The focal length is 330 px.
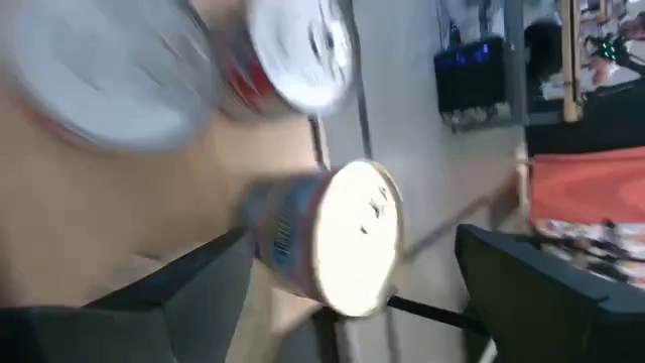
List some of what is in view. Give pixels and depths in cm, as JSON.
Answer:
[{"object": "blue pale-lidded tin", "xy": [343, 237], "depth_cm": 16.7}]

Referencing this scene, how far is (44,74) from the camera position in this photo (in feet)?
0.39

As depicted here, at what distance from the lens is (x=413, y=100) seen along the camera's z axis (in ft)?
7.67

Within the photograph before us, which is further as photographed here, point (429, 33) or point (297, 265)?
point (429, 33)

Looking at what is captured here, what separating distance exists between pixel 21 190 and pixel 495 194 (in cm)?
403.5

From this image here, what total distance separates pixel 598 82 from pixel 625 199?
1.53m

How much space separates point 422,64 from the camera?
2.44m

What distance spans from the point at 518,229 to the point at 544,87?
2.22m

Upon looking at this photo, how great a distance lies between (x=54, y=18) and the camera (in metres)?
0.12

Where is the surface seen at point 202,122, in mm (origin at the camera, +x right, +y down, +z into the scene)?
(-64, -31, 164)

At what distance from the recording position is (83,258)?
0.15 m

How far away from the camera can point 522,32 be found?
2.38 metres

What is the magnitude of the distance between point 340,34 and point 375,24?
2007mm

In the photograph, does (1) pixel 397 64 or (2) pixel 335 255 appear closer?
(2) pixel 335 255

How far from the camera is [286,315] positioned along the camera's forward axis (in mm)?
235

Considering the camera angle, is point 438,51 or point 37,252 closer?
point 37,252

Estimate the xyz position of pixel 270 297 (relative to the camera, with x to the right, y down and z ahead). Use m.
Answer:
(-0.038, 0.075, 0.214)

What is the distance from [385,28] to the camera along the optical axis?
206.8cm
